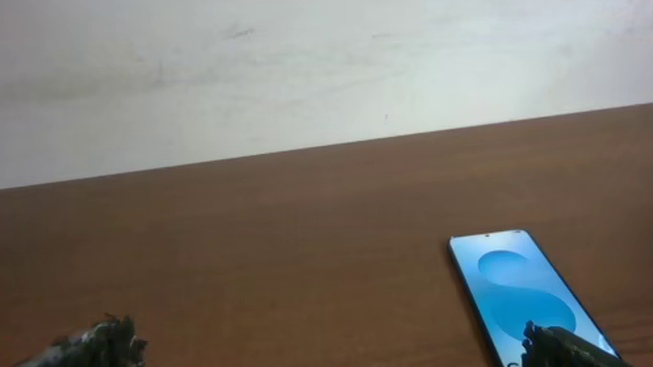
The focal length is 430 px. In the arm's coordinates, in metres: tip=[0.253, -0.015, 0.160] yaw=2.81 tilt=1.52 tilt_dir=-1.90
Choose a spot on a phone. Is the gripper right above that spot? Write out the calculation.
Phone: pixel (519, 292)
Going straight down, the gripper lands: below the picture
Offset right in the picture: about 0.122 m
Offset up in the picture: about 0.185 m
Picture right, in the arm's axes = (cos(yaw), sin(yaw)) = (cos(2.81), sin(2.81)) = (-0.946, 0.326)
Picture up, in the arm's axes = (-sin(yaw), cos(yaw)) = (-0.326, -0.946)
Move = offset right * picture right + offset up * picture up = 0.122 * (-0.946, 0.326) + 0.185 * (-0.326, -0.946) = (-0.176, -0.135) m
Goal = tip + move = (0.253, -0.015) + (-0.176, -0.135) = (0.077, -0.150) m
Length of the move = sqrt((-0.176)^2 + (-0.135)^2) = 0.222 m
Lined up (within 0.02 m)? 0.222 >= 0.02, so no
